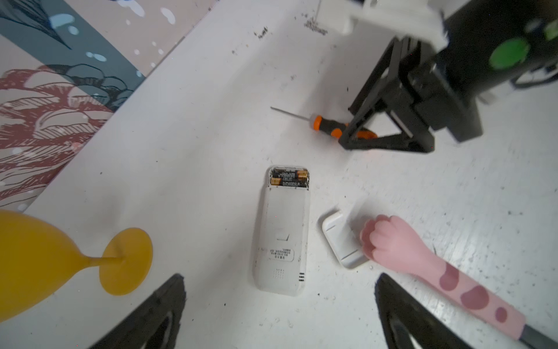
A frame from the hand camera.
1. How wide is the remote from the gripper's point of view? Answer in m.
0.056
2. Find the distance between the remote and the camera. Answer in m.
0.219
